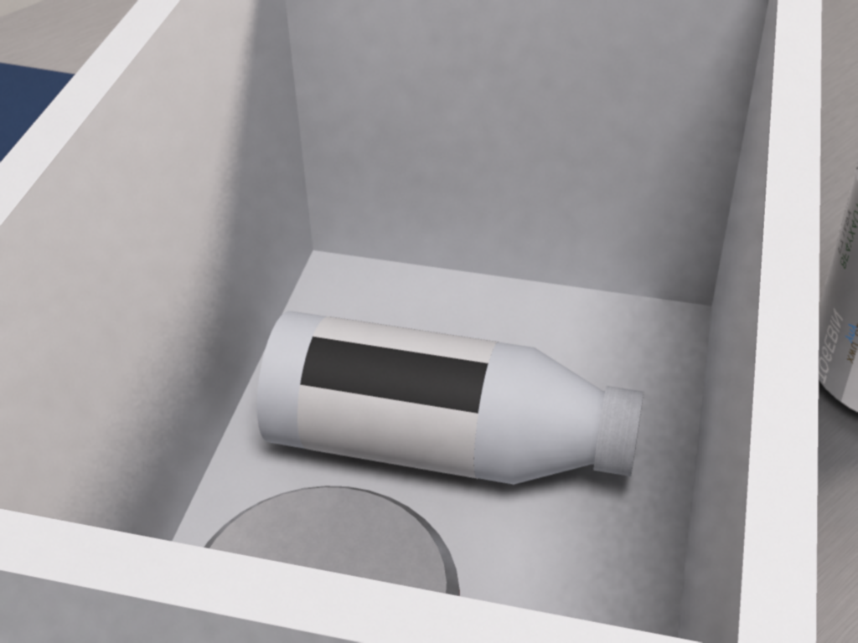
[request] Which is further off, the point at column 361, row 367 or the point at column 795, row 227?
[reply] The point at column 361, row 367 is the farther one.
[request] I'd like the distance from the camera to the bottle near column 438, row 402.
[reply] It's about 41.2 centimetres away.
[request] Tell me the distance from the viewpoint to the point at column 514, row 417.
[reply] Depth: 40.7 centimetres.
[request] Is the point at column 809, row 90 nearer the camera than the point at column 824, row 464, or is it the reverse?
[reply] Looks like the point at column 809, row 90.
[request] If you measured from the camera, how much farther would the point at column 483, row 285 be than the point at column 471, row 472?
[reply] Depth difference is 9.8 centimetres.
[request] What is the distance between the bottle near column 438, row 402 and the point at column 483, row 285, measured point to point?
[reply] Looks like 11.8 centimetres.
[request] How distant is the point at column 361, row 367 from the point at column 471, row 472?
[reply] Around 5.3 centimetres.
[request] Find the real distance, not the image one, between the point at column 824, row 464 and the point at column 514, row 417.
[reply] Around 12.6 centimetres, point to point.
